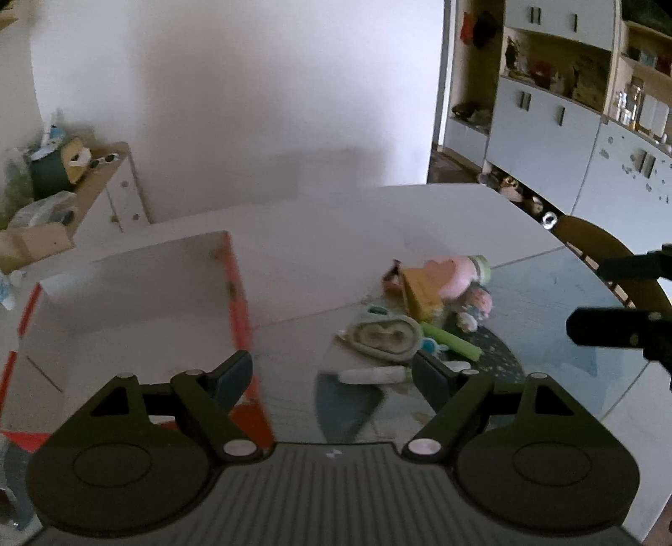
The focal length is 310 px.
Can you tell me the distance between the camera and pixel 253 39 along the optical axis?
819 mm

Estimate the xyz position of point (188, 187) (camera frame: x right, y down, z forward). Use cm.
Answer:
(-56.3, -35.9, 110.5)

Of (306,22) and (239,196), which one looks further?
(239,196)

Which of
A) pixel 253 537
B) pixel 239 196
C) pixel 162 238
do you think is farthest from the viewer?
pixel 239 196

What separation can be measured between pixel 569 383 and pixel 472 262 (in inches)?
8.11

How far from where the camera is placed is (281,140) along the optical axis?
1.113m

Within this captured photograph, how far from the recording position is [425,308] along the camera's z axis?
35.1 centimetres

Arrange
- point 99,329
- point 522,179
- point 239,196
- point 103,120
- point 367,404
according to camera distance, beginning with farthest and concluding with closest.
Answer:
point 522,179 > point 239,196 > point 103,120 > point 99,329 > point 367,404

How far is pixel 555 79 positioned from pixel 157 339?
2.825 m

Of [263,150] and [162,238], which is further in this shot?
[263,150]

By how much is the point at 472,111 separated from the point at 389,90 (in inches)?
75.85

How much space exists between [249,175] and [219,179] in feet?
0.398

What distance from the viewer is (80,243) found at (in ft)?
1.776

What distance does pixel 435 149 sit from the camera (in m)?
2.916

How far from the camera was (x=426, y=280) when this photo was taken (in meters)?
0.387

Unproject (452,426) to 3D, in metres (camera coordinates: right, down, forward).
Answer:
(0.029, 0.035, 0.066)

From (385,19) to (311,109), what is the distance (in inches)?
19.10

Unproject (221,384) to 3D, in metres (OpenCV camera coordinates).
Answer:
(-0.042, 0.040, 0.109)

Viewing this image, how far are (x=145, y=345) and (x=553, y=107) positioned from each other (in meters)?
2.472

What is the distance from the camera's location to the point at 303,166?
121.5 cm

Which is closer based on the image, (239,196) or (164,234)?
(164,234)

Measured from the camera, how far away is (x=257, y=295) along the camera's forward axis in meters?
0.408

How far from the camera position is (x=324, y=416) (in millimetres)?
287
